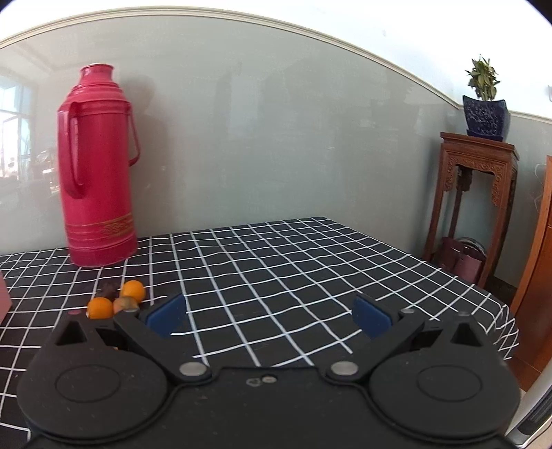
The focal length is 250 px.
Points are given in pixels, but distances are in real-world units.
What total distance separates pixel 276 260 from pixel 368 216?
50.3cm

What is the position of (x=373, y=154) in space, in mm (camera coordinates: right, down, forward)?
(329, -257, 744)

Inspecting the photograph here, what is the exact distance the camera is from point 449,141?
705 mm

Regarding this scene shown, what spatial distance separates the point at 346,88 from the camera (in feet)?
2.09

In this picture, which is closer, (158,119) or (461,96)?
(158,119)

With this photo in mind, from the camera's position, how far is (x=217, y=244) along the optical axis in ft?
1.61

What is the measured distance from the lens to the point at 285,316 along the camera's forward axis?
0.945ft

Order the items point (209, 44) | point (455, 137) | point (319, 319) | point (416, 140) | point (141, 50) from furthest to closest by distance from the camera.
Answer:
point (416, 140), point (455, 137), point (209, 44), point (141, 50), point (319, 319)

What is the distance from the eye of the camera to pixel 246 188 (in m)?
0.60

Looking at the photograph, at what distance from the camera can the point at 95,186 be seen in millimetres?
334

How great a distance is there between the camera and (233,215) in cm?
60.3

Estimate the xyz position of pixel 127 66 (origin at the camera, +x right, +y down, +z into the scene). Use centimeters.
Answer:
(-30.3, -35.7, 39.6)

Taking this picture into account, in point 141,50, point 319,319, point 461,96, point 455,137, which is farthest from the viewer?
point 461,96

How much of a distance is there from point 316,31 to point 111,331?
2.557 feet

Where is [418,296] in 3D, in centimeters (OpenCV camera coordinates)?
(21.4, 8.8, 31.9)

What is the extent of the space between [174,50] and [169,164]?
266 millimetres

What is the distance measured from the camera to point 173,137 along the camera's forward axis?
49.3 centimetres

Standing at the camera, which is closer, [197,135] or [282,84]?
[197,135]

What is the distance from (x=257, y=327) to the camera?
0.880 ft

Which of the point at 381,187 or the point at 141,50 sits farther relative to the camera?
the point at 381,187

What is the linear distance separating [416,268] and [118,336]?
450mm

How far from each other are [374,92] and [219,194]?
589mm

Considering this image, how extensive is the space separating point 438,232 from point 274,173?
84.5 cm
